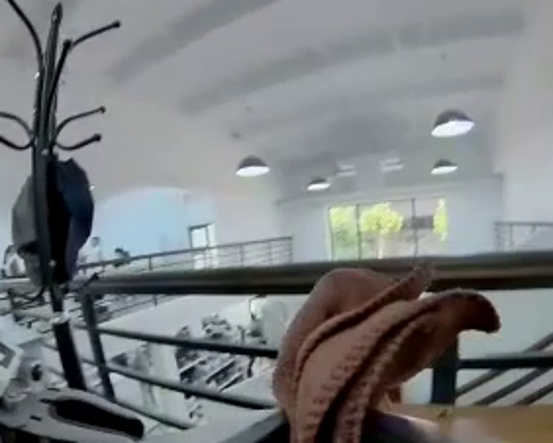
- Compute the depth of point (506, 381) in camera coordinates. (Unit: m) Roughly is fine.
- 1.5 m.
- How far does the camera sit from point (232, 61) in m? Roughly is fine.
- 4.2 m.
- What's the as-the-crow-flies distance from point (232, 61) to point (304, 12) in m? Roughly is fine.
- 1.3 m.
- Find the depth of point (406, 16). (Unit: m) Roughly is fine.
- 3.2 m.
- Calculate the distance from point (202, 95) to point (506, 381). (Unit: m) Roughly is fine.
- 5.5 m.
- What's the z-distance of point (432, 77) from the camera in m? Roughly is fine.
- 4.2 m.
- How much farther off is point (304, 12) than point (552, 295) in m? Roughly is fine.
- 1.8 m.
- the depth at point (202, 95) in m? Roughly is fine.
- 4.9 m.
